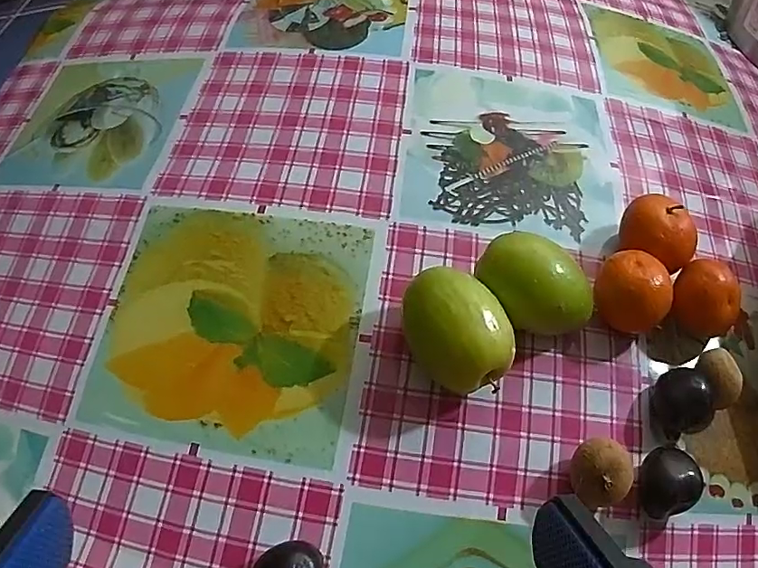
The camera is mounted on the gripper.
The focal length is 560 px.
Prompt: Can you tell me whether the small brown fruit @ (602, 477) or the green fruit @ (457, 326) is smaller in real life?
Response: the small brown fruit

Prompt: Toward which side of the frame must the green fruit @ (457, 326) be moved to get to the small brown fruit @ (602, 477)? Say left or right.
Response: right

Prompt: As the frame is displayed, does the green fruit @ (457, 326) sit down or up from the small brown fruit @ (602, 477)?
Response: up

